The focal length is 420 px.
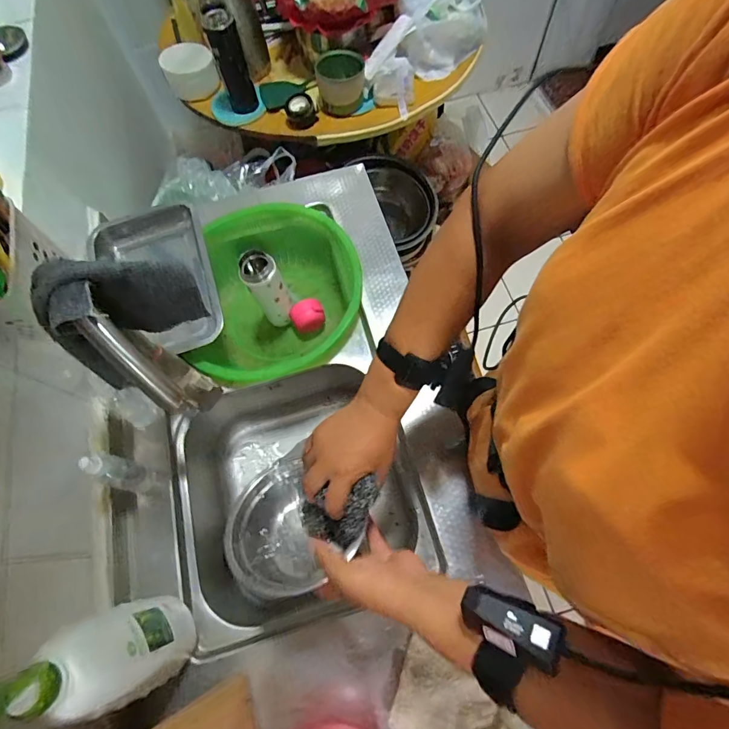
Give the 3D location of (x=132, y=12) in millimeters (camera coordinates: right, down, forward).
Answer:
(-610, -925, 1086)

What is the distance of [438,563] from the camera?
0.592 m

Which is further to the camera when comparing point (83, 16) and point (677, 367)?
point (83, 16)

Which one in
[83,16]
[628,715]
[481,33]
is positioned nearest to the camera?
[628,715]

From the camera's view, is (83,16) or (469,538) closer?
(469,538)

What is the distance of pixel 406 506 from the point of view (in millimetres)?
644

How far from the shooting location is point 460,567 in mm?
580

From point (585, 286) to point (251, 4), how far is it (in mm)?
1017

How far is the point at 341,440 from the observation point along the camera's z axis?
1.454ft

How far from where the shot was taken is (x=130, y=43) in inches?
46.36

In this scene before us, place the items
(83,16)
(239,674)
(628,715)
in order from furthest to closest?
(83,16)
(239,674)
(628,715)

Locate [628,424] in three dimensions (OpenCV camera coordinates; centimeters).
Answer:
(13.7, 3.1, 21.7)

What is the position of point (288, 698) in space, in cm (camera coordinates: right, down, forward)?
(-9.5, 41.5, 53.3)

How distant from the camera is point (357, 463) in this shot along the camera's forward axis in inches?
17.17

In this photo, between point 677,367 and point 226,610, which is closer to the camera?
point 677,367

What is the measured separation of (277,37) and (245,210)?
1.594 feet

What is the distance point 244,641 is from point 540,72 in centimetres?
219.0

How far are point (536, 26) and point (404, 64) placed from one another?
1178mm

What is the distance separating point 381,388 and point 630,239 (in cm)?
26.7

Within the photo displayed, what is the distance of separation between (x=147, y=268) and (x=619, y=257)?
377 mm

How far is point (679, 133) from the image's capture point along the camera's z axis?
20.9cm

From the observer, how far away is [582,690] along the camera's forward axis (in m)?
0.299

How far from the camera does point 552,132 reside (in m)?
0.322
